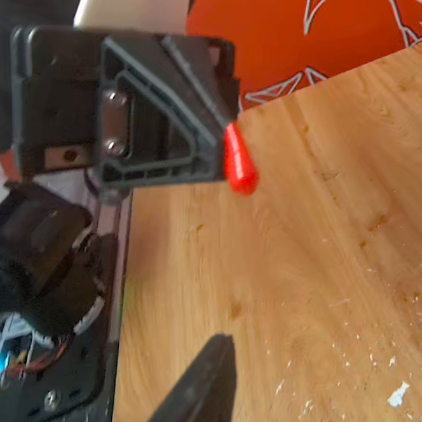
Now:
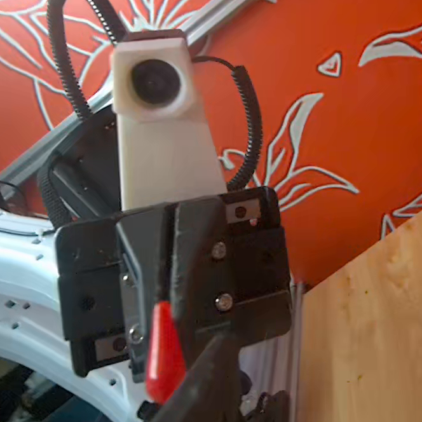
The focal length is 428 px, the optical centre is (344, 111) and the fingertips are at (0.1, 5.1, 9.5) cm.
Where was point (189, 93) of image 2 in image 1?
out of view
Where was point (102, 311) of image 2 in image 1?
[63, 122]
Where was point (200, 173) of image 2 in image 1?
[167, 9]
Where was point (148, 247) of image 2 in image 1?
[167, 73]
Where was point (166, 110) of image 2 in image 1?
out of view
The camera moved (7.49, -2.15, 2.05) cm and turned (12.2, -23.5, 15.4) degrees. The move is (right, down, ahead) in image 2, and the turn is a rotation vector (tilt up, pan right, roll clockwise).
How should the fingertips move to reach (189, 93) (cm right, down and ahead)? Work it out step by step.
Match in image 1: out of view, so can't triangulate
Estimated depth ≈ 21.5 cm
Right of the camera = (x − centre x) × depth / focal length = (189 − 344) × 21.5 / 428 = -7.8 cm
Down from the camera = (y − centre y) × depth / focal length = (93 − 111) × 21.5 / 428 = -0.9 cm
Offset = (right, down, depth) − fingertips = (-7.8, -0.9, 21.5) − (0.1, 5.1, 9.5) = (-7.9, -6.0, 12.0) cm
Between the fingers? no
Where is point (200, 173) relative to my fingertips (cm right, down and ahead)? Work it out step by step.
Match in image 1: (167, 9)
Lens distortion: small
Corrected for the turn = (167, 9) rotated by (-12.2, 23.5, -15.4) degrees = (345, 130)
Disparity in x = 345 − 200 = 145 px
Pixels from centre = 345 − 344 = 1 px
Depth = (focal length × move right − pixels from centre × move ahead) / disparity = (428 × 7.49 − 1 × 2.05) / 145 = (3205.72 − 2.05) / 145 = 3203.67 / 145 = 22.1 cm
Right of the camera ≈ -7.4 cm
Down from the camera ≈ 3.0 cm
Offset = (right, down, depth) − fingertips = (-7.4, 3.0, 22.1) − (0.1, 5.1, 9.5) = (-7.5, -2.1, 12.6) cm
Between the fingers? no
